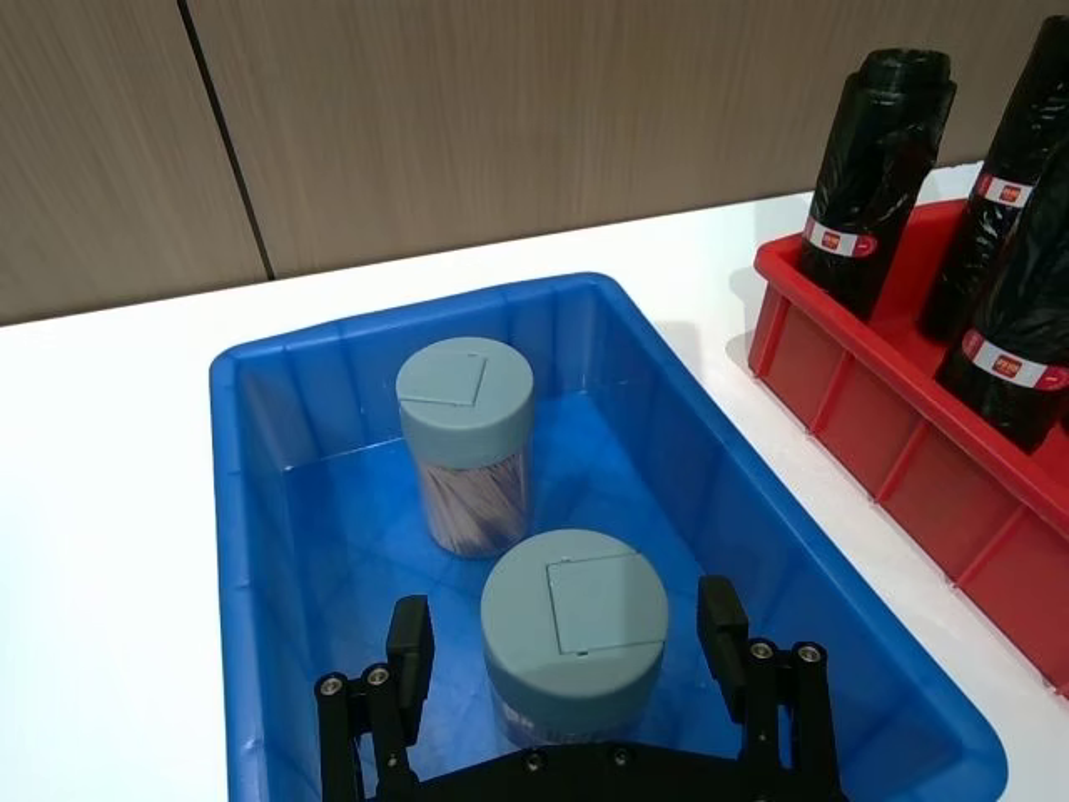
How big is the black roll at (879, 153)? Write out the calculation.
Real span ≈ 10.5 cm
Endpoints: (837, 300), (910, 50)
Span in pixels = √((910 - 837)² + (300 - 50)²) = 260 px
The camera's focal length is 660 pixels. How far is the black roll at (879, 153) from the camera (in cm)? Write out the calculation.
Depth = focal length · real span / span in pixels = 660 · 10.5 / 260 = 26.7 cm
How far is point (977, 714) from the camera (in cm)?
16.1
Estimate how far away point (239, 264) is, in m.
0.415
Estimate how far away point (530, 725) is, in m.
0.172
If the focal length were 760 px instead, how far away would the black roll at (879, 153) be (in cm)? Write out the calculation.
Depth = focal length · real span / span in pixels = 760 · 10.5 / 260 = 30.7 cm
